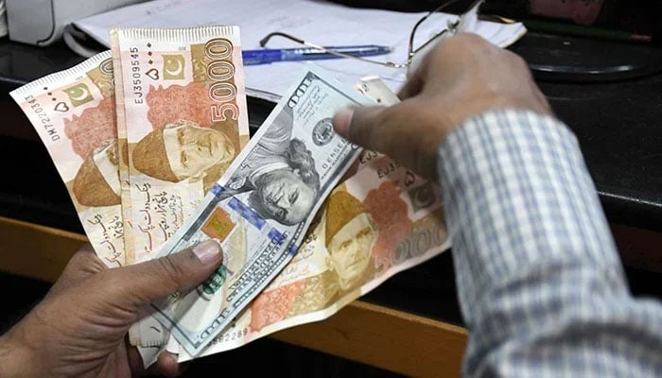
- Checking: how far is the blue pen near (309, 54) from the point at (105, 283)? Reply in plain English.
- A string stretched from the blue pen near (309, 54) to the point at (105, 283) would measure 0.284 meters.
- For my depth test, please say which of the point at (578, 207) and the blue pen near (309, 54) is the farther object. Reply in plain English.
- As for the point at (578, 207) and the blue pen near (309, 54), the farther away is the blue pen near (309, 54).
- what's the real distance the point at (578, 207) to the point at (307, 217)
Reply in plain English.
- The actual distance between the point at (578, 207) and the point at (307, 217) is close to 0.241 meters.
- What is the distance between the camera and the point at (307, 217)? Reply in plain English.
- The point at (307, 217) sits 0.839 meters from the camera.
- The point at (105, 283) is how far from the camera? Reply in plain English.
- Measured from the camera, the point at (105, 283) is 0.820 meters away.
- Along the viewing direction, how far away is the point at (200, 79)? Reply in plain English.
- As far as I can tell, the point at (200, 79) is 0.876 meters from the camera.
